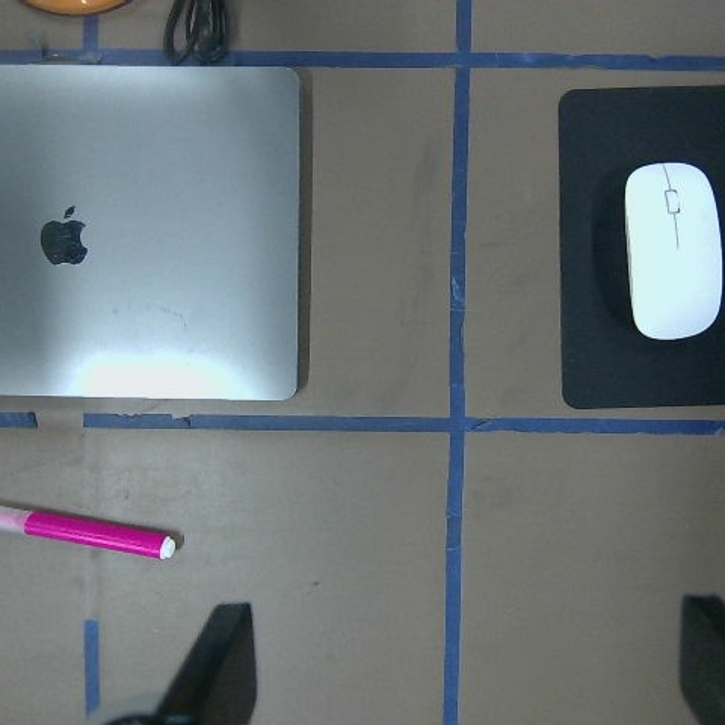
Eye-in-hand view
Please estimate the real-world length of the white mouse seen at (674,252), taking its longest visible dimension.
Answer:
Estimated 11.3 centimeters.
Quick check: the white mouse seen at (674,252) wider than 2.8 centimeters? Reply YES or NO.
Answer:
YES
